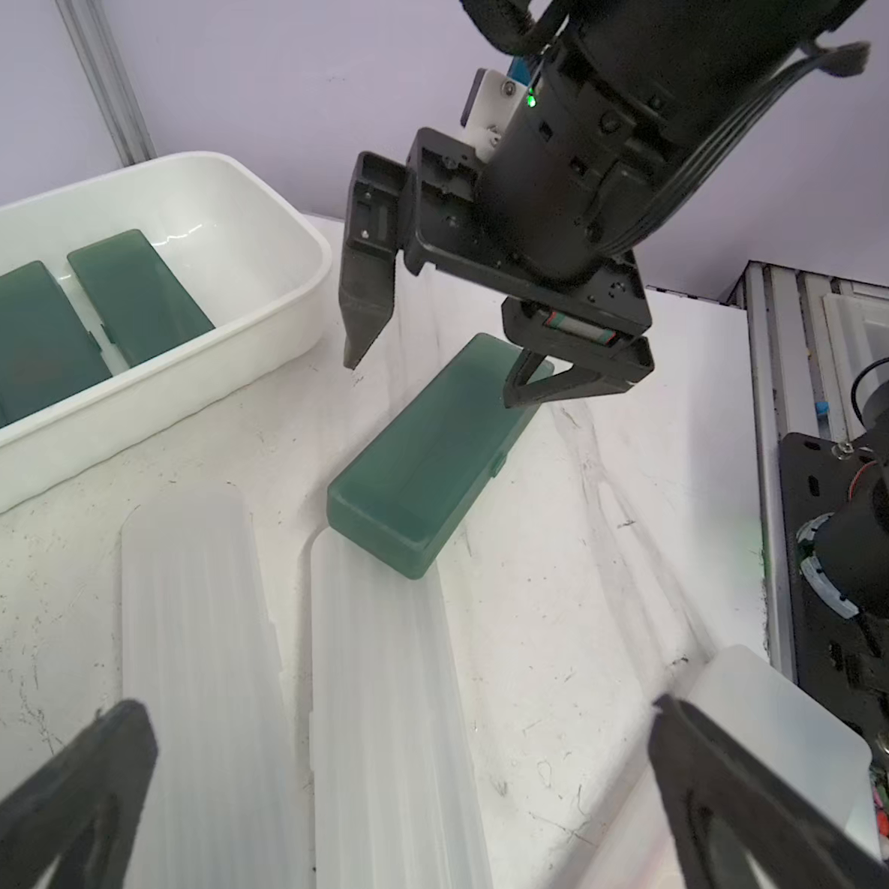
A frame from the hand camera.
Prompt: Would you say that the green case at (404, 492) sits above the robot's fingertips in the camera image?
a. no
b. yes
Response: b

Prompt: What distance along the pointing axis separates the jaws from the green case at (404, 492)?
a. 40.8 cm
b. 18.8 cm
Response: b

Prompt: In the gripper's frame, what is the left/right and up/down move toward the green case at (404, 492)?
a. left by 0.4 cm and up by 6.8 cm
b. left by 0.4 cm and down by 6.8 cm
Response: b

